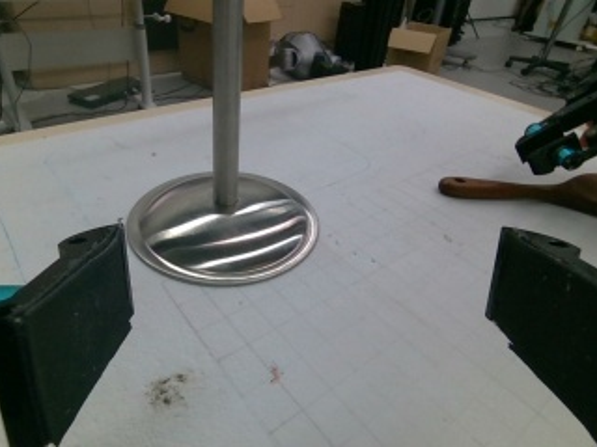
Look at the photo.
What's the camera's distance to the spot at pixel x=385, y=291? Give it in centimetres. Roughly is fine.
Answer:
Approximately 28cm
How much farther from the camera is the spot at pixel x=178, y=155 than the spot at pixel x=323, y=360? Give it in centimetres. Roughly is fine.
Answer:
Approximately 18cm
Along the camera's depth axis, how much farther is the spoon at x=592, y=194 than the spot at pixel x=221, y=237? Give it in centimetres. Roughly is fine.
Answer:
Approximately 10cm
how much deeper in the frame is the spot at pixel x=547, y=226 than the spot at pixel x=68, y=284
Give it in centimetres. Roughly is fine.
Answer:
Approximately 31cm
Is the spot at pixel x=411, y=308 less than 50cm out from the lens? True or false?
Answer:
True
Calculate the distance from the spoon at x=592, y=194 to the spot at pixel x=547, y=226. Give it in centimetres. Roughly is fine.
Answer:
Approximately 7cm
